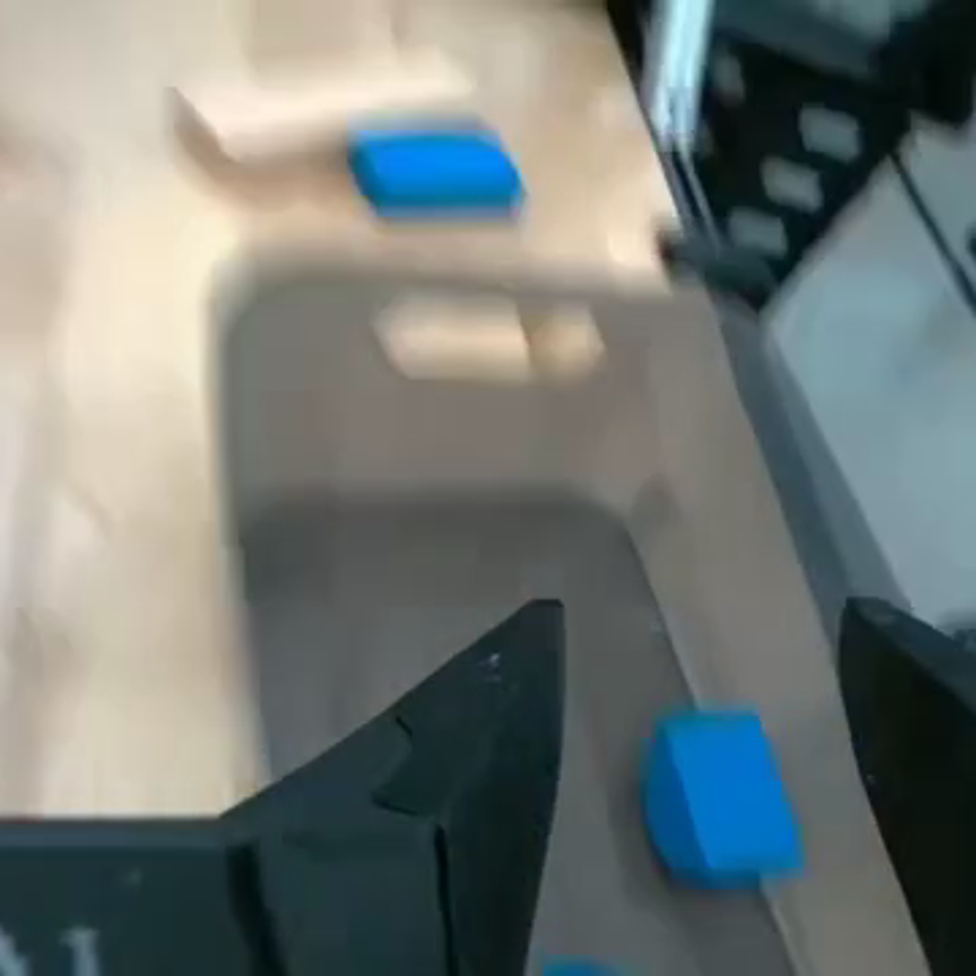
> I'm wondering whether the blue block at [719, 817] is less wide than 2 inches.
Yes
